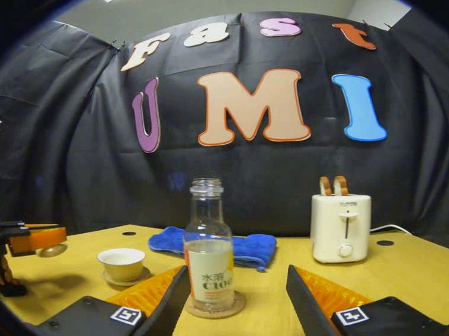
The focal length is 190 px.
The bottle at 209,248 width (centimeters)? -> The real-world width of the bottle at 209,248 is close to 5.8 cm.
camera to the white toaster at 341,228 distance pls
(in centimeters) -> In camera coordinates, the white toaster at 341,228 has a depth of 34.7 cm.
